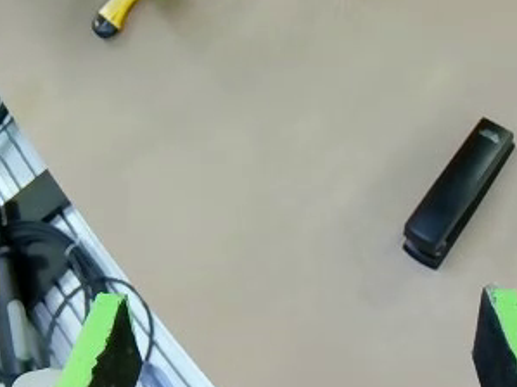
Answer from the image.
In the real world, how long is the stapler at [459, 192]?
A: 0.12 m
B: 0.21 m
A
